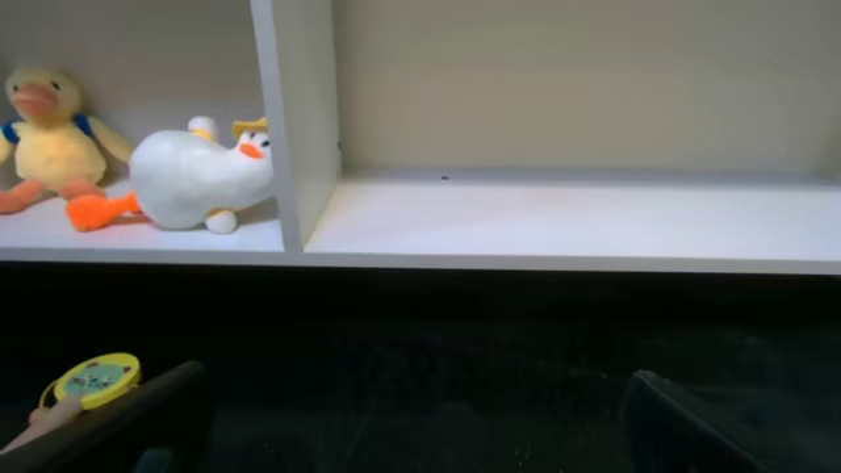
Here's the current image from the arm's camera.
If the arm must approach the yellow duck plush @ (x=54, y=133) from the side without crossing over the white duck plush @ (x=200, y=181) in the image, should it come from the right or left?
left
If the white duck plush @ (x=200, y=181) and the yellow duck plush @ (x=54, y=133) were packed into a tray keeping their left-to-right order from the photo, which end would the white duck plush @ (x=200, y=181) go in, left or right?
right
